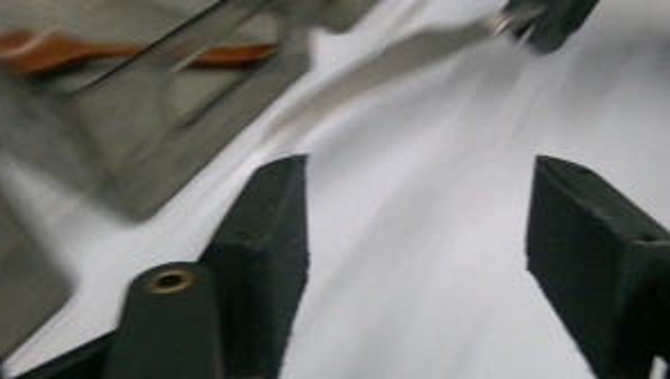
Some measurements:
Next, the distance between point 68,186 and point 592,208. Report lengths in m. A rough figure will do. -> 0.23 m.
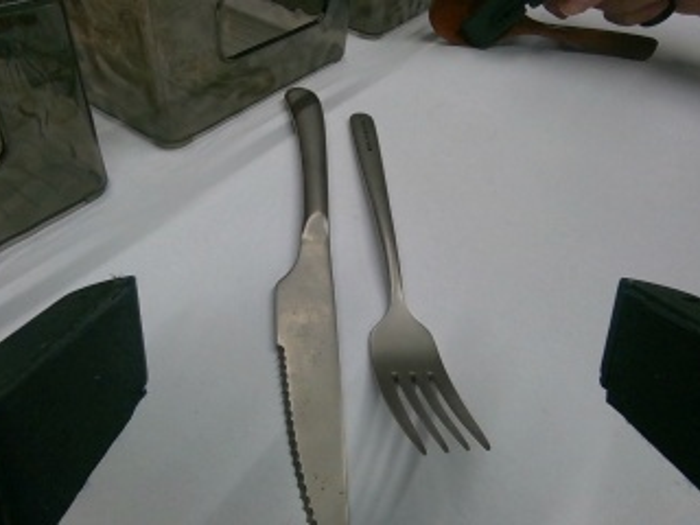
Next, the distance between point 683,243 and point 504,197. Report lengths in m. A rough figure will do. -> 0.08 m.
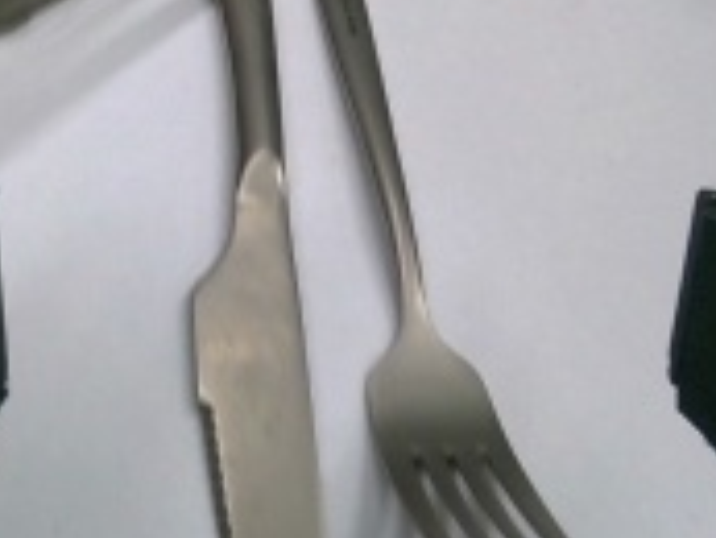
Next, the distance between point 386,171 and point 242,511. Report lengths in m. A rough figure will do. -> 0.09 m.
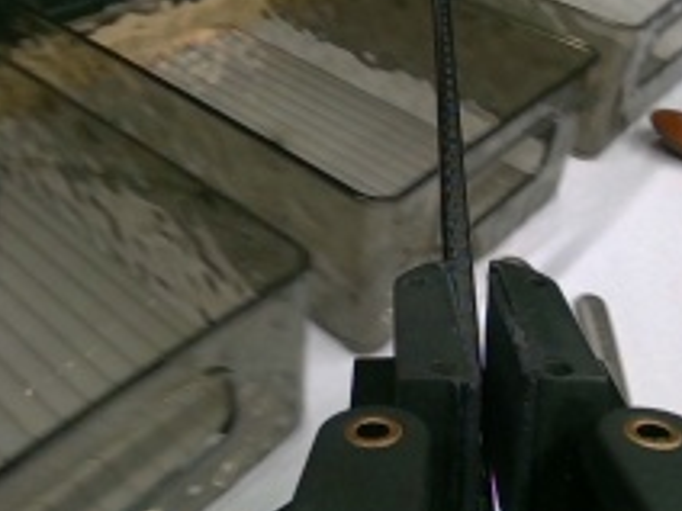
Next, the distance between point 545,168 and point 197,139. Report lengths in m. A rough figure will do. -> 0.15 m.
